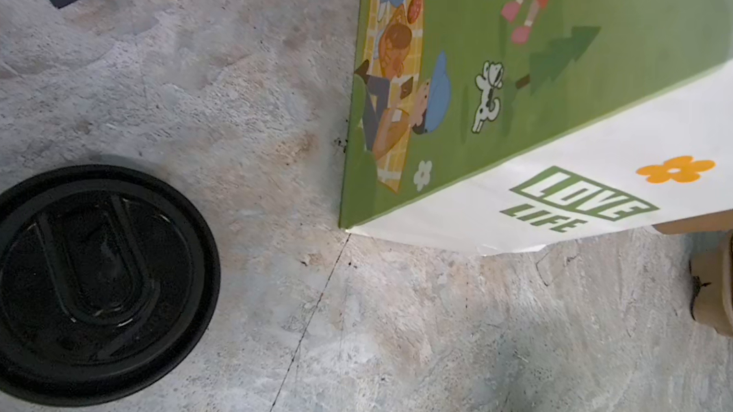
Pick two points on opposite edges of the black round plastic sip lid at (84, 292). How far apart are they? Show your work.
Real size ≈ 8.7 cm
Edge pixels: (28, 179), (134, 391)
Apparent size = sqrt((134 - 28)^2 + (391 - 179)^2) = 237 px
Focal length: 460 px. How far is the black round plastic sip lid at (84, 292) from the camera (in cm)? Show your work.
Distance from the camera = focal length * real size / apparent size = 460 * 8.7 / 237 = 16.9 cm
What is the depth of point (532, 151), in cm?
15.6
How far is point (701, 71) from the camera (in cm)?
11.1
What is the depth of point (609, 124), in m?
0.14
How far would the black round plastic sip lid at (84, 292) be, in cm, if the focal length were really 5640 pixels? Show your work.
Distance from the camera = focal length * real size / apparent size = 5640 * 8.7 / 237 = 207.0 cm
